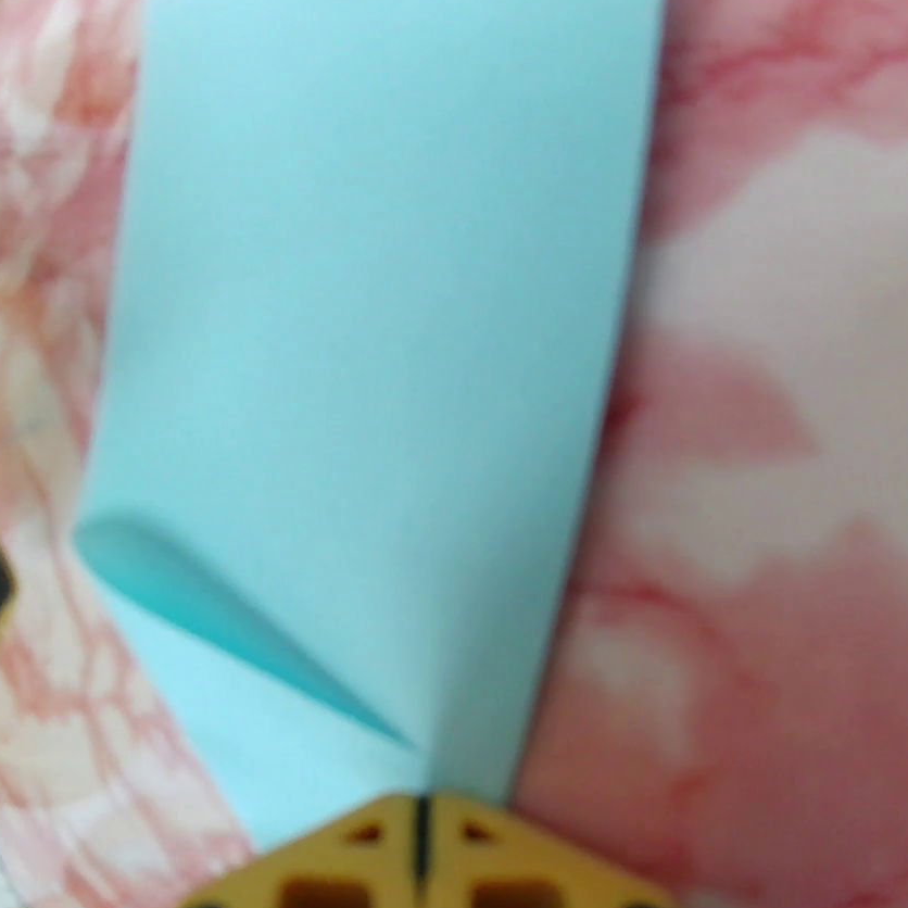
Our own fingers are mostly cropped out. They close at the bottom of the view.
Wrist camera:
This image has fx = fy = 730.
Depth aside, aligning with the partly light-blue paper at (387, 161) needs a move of seven millimetres to the left and eighty-two millimetres up.
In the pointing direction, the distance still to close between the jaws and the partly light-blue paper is twenty-eight millimetres.
